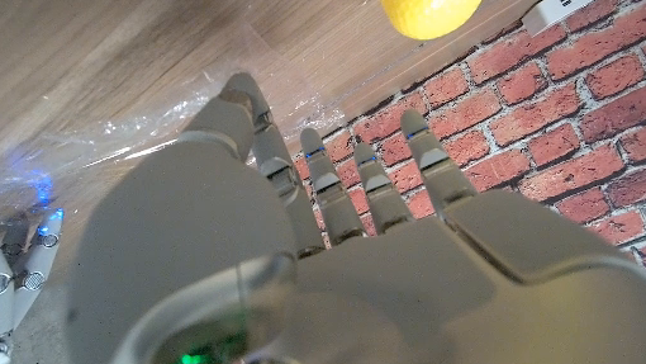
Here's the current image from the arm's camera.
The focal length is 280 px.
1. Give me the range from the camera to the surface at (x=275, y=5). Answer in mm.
169 millimeters
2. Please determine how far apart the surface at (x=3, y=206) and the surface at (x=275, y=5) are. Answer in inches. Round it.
10 inches
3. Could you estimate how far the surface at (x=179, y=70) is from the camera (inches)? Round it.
7 inches
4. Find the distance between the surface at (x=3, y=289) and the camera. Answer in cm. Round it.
21 centimeters
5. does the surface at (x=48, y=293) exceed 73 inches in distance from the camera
No
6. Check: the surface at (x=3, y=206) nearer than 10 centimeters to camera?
No
